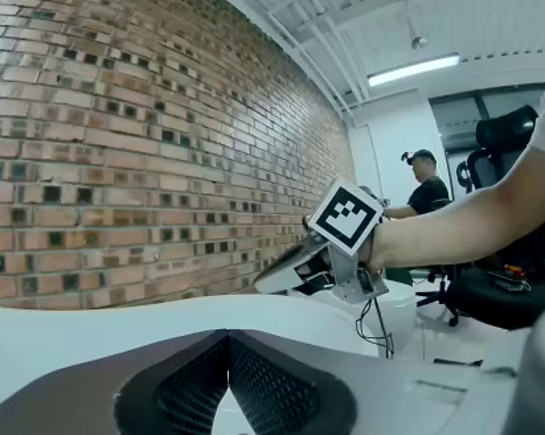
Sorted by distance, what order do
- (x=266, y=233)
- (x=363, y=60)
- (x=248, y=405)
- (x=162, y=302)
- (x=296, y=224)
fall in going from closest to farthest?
(x=248, y=405), (x=162, y=302), (x=266, y=233), (x=296, y=224), (x=363, y=60)

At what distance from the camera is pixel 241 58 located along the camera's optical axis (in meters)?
1.07

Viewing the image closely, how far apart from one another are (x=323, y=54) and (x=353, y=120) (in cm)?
144.1

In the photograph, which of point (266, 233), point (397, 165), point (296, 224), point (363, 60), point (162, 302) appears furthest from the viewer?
point (397, 165)

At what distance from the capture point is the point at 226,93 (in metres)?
0.91

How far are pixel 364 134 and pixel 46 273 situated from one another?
3.97m

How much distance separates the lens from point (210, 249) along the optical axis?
2.422ft

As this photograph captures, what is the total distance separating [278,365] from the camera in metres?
0.07

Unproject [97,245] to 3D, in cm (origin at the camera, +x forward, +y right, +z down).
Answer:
(39.8, -46.2, 7.5)

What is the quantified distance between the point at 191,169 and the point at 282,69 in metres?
1.48

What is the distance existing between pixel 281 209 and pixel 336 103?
2.76 m

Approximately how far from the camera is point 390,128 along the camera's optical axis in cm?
304.4

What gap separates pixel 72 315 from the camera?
0.961ft

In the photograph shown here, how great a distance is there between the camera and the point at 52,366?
0.672 ft

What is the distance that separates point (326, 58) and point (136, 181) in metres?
2.80

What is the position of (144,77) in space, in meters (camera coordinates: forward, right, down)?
(0.540, -0.426, -0.525)

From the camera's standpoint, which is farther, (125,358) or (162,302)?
(162,302)

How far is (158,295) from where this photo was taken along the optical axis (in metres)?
0.54

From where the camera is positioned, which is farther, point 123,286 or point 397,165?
point 397,165

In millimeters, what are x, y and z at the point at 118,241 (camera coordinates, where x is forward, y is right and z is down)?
(450, -428, 67)

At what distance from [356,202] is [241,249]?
2.322ft

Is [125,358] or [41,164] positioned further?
[41,164]

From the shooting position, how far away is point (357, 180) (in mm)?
3345
